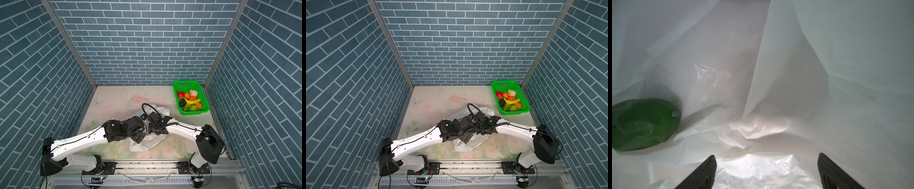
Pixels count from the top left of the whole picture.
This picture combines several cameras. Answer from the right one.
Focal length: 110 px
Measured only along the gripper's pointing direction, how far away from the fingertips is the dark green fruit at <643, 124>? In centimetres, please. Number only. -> 4.8
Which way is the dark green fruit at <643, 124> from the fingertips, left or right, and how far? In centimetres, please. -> 15.6 left
